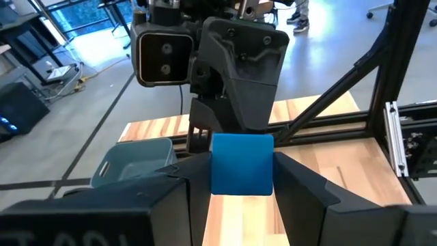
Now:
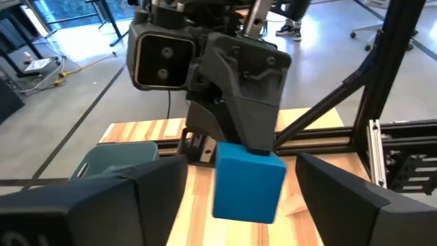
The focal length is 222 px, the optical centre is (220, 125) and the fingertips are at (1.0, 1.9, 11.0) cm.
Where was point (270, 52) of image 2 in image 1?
[266, 32]
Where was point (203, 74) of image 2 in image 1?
[201, 62]
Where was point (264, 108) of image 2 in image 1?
[261, 88]
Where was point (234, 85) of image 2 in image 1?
[230, 66]
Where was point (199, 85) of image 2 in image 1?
[199, 77]
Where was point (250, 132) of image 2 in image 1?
[246, 114]
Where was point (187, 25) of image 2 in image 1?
[184, 20]
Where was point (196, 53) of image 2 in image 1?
[195, 47]
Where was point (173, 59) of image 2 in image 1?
[174, 55]
